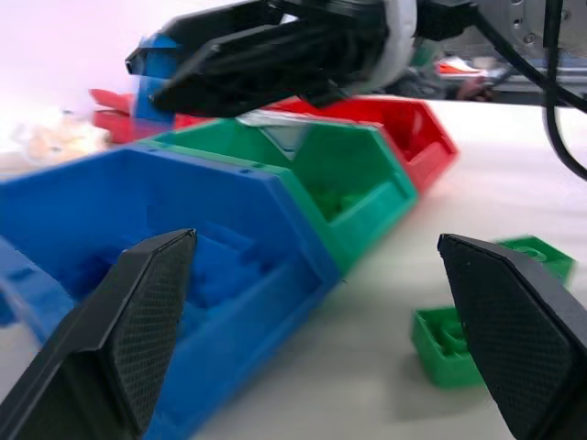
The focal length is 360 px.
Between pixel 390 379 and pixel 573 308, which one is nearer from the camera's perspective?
pixel 573 308

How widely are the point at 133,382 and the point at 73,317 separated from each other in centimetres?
1.5

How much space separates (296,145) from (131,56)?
176 mm

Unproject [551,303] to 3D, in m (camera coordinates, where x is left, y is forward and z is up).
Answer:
(-0.046, 0.063, -0.015)

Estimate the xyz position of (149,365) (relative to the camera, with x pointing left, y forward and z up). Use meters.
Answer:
(0.027, 0.069, -0.028)

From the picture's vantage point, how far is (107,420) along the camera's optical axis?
6.0cm

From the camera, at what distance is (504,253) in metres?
0.077

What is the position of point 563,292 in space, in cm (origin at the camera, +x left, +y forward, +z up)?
(-5.0, 6.6, -1.3)

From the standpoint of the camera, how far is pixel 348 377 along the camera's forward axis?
0.171 metres

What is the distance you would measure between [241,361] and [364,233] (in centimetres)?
11.7

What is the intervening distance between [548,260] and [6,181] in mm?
305

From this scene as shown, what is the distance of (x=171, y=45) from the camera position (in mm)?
152

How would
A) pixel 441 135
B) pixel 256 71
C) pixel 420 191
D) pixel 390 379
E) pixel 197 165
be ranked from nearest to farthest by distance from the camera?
1. pixel 256 71
2. pixel 390 379
3. pixel 197 165
4. pixel 420 191
5. pixel 441 135

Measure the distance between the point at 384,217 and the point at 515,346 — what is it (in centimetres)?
18.2

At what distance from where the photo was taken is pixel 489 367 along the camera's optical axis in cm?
7.6

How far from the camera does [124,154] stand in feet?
0.791

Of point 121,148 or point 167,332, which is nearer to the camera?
point 167,332

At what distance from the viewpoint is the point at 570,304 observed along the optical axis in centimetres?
6.3

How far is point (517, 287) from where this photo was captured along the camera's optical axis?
0.226 feet

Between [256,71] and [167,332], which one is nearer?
[167,332]

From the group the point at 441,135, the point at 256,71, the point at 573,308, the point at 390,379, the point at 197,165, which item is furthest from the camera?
the point at 441,135

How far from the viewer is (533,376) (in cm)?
6.4
